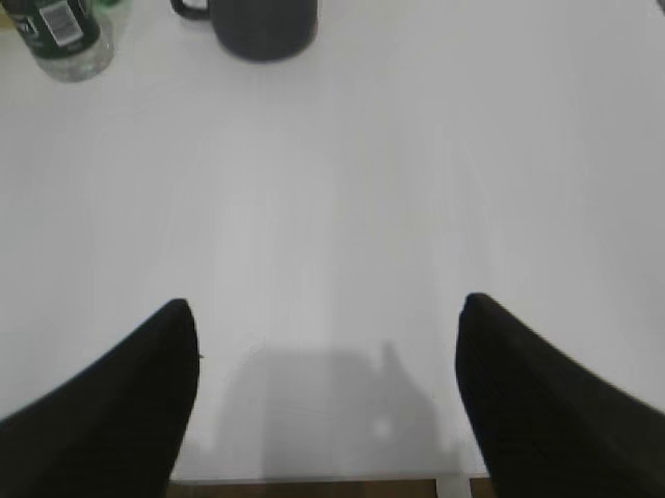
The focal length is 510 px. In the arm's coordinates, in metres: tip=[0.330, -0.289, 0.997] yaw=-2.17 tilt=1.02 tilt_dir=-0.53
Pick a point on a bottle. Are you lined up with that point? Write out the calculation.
Bottle: pixel (63, 35)
Spot straight below the gripper: (361, 461)
Error right in the picture: about -0.191 m
Error up in the picture: about 0.269 m
Picture right, in the arm's axes = (cos(yaw), sin(yaw)) = (cos(-2.17), sin(-2.17)) = (-0.564, -0.826)
Picture up, in the arm's axes = (-sin(yaw), cos(yaw)) = (0.826, -0.564)
Move = error right * picture right + error up * picture up = -0.191 * (-0.564, -0.826) + 0.269 * (0.826, -0.564) = (0.330, 0.006) m
Goal = tip + move = (0.330, -0.289) + (0.330, 0.006) = (0.660, -0.283) m
Distance to move = sqrt(0.330^2 + 0.006^2) = 0.330 m
Lined up (within 0.02 m)? 0.330 >= 0.02, so no
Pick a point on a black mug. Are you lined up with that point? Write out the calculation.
Black mug: pixel (260, 30)
Spot straight below the gripper: (361, 461)
Error right in the picture: about -0.060 m
Error up in the picture: about 0.298 m
Picture right, in the arm's axes = (cos(yaw), sin(yaw)) = (cos(-2.17), sin(-2.17)) = (-0.564, -0.826)
Picture up, in the arm's axes = (-sin(yaw), cos(yaw)) = (0.826, -0.564)
Move = error right * picture right + error up * picture up = -0.060 * (-0.564, -0.826) + 0.298 * (0.826, -0.564) = (0.280, -0.119) m
Goal = tip + move = (0.330, -0.289) + (0.280, -0.119) = (0.610, -0.408) m
Distance to move = sqrt(0.280^2 + (-0.119)^2) = 0.304 m
Lined up (within 0.02 m)? 0.304 >= 0.02, so no
